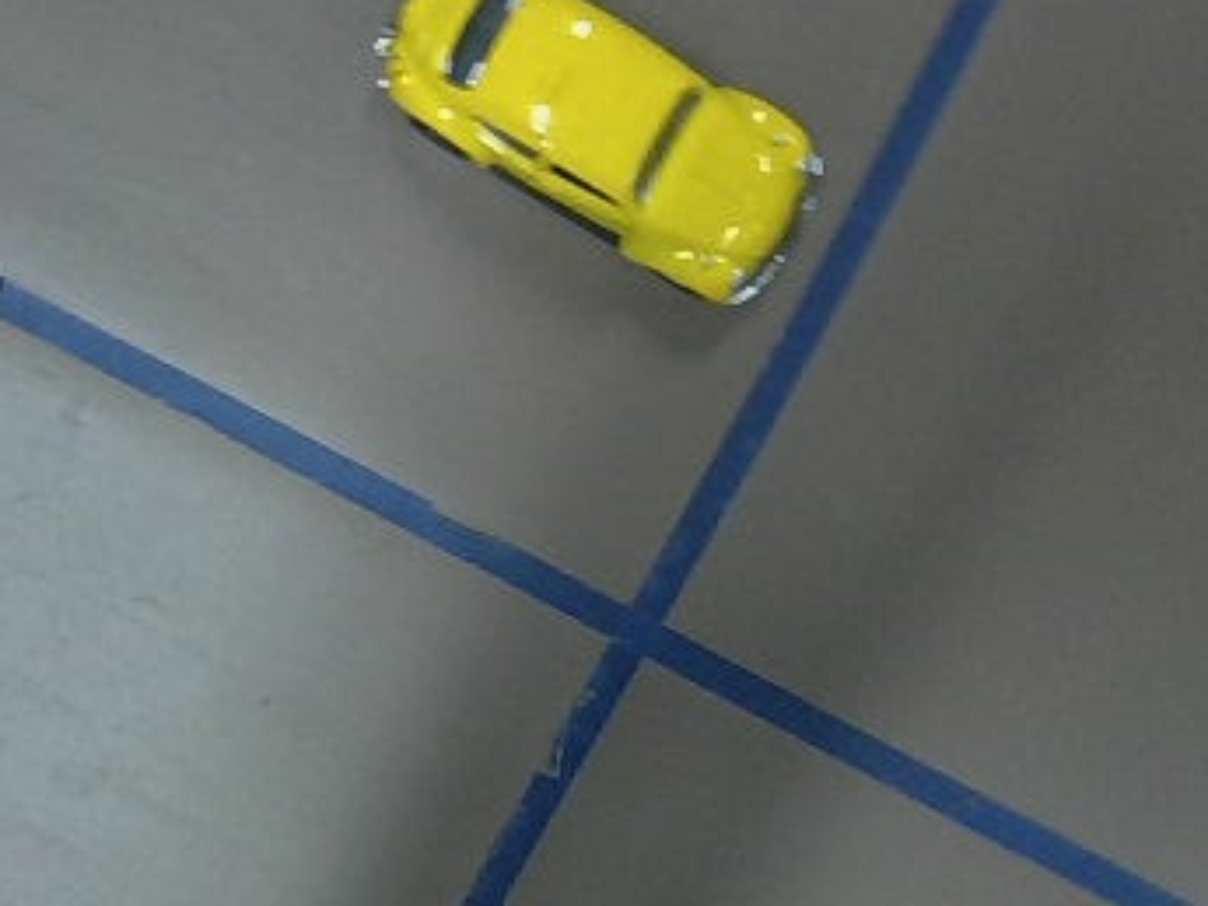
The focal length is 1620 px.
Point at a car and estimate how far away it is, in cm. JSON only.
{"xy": [600, 120], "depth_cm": 37.7}
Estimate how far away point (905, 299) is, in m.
0.403
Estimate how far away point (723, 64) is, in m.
0.393
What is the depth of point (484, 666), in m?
0.425
